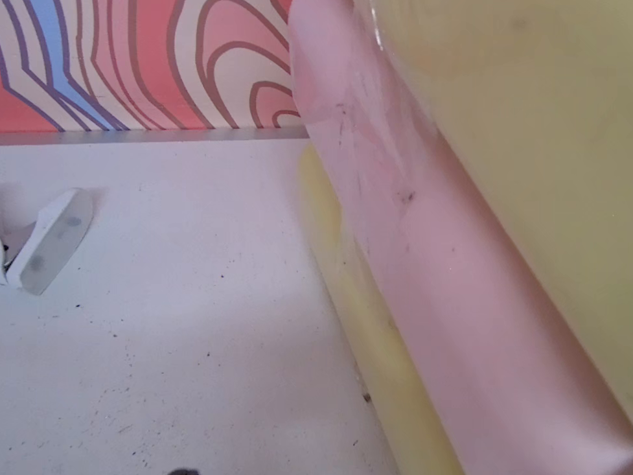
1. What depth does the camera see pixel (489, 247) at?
~9.9 centimeters
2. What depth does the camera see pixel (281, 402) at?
~23.2 centimeters
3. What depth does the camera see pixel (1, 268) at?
~26.1 centimeters
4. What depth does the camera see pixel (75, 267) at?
~28.5 centimeters
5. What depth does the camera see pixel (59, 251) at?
~28.2 centimeters
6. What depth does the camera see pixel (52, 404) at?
~23.8 centimeters
